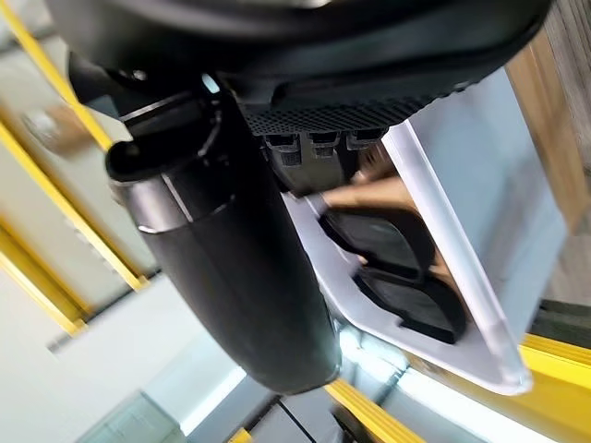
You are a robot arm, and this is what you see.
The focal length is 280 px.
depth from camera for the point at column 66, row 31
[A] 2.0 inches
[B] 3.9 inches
[A]
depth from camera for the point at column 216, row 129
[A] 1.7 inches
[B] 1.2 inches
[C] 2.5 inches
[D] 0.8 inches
[C]
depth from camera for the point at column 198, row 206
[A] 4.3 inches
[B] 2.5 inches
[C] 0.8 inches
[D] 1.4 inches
[B]
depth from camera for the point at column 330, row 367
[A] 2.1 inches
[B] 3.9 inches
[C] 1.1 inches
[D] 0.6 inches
[B]
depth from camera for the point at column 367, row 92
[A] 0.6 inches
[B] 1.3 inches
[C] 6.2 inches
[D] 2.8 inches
[D]
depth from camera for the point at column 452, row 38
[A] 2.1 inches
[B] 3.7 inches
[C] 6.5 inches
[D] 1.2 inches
[A]
